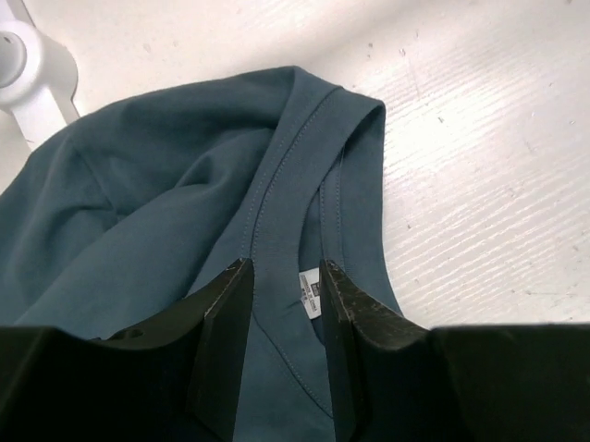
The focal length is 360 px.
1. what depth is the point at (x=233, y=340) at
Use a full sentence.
The point at (x=233, y=340) sits 11.0 cm from the camera.
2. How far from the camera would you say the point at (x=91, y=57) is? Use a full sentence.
Measured from the camera, the point at (x=91, y=57) is 24.7 cm away.
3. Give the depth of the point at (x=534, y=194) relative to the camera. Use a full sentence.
Seen from the camera, the point at (x=534, y=194) lies at a depth of 18.1 cm.
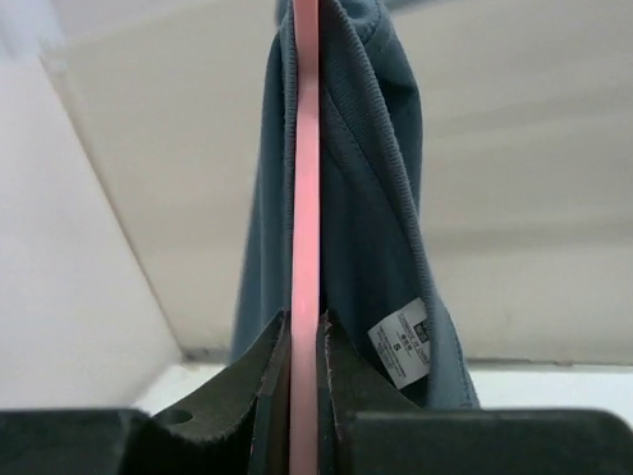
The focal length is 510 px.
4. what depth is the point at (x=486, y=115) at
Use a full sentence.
The point at (x=486, y=115) sits 61.3 cm from the camera.
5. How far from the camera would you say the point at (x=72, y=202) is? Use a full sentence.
Measured from the camera, the point at (x=72, y=202) is 82.8 cm away.
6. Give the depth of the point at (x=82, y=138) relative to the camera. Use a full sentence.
Seen from the camera, the point at (x=82, y=138) lies at a depth of 86.2 cm.
